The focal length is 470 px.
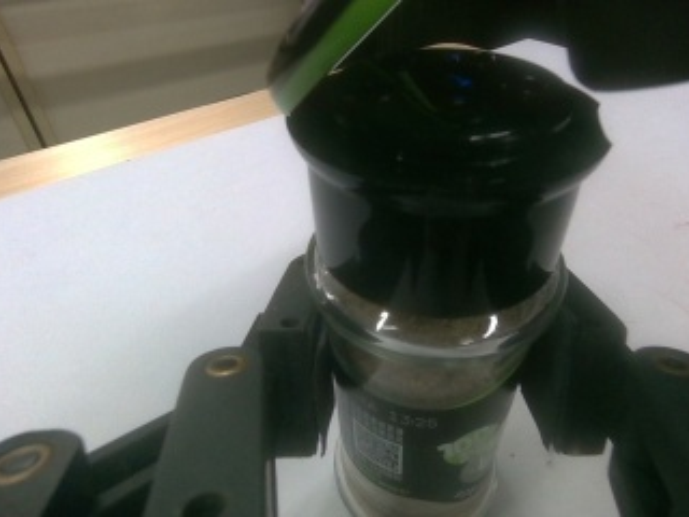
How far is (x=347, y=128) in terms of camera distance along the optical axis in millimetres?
48

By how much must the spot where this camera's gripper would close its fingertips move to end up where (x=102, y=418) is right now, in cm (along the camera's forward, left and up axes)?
(3.3, 9.0, -4.1)

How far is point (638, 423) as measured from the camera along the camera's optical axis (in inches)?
2.29

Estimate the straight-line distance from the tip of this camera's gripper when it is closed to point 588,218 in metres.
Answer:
0.147

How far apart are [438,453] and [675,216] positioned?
211 millimetres

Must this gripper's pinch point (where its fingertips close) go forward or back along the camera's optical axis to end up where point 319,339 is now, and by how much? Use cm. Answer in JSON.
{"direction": "back", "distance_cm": 3.7}

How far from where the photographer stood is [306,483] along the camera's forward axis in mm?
127

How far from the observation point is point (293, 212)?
23.0 centimetres

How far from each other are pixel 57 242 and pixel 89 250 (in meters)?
0.019

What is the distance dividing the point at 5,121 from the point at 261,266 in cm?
127.7

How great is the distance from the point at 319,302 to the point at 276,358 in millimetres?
13

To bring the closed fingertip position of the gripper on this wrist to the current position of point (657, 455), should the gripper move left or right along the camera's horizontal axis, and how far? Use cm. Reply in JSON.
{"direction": "right", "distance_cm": 2.0}

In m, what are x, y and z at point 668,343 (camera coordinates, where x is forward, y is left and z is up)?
(0.157, -0.115, -0.030)

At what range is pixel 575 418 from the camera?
69 millimetres

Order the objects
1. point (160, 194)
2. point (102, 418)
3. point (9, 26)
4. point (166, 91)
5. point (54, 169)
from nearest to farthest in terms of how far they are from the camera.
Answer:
1. point (102, 418)
2. point (160, 194)
3. point (54, 169)
4. point (9, 26)
5. point (166, 91)

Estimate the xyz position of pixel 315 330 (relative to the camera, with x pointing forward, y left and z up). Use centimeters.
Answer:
(7.4, 0.4, -1.1)

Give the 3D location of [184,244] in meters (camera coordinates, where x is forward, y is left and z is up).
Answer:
(0.212, 0.070, 0.006)

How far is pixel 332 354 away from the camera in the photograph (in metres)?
0.078

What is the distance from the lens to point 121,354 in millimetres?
165

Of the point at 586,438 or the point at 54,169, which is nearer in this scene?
the point at 586,438

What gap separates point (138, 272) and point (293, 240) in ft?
0.213

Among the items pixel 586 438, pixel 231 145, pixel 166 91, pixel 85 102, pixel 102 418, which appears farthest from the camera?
pixel 166 91

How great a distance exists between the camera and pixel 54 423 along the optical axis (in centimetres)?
14.5

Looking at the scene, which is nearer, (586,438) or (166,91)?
(586,438)

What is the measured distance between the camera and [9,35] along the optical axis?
109.7cm

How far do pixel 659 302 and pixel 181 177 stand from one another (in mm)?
235

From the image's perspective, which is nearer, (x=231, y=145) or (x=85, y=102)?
(x=231, y=145)
